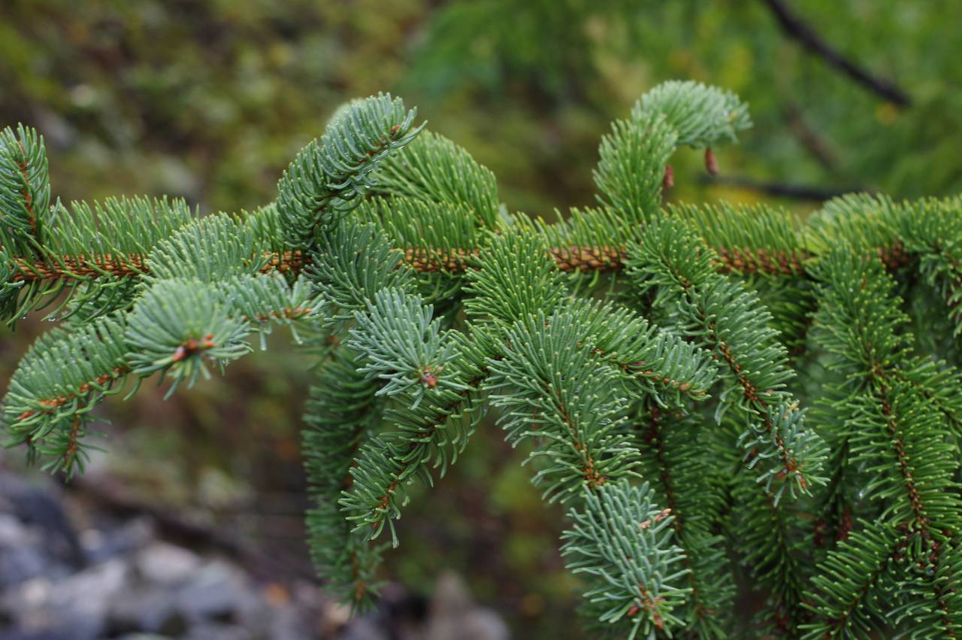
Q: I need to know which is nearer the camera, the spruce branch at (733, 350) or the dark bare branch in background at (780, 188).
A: The spruce branch.
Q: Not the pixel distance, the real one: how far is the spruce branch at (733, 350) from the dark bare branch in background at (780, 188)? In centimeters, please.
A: 48.1 cm.
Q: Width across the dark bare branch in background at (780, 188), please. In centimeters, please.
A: 1.1 cm.
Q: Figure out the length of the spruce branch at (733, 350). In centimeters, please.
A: 11.5 cm.
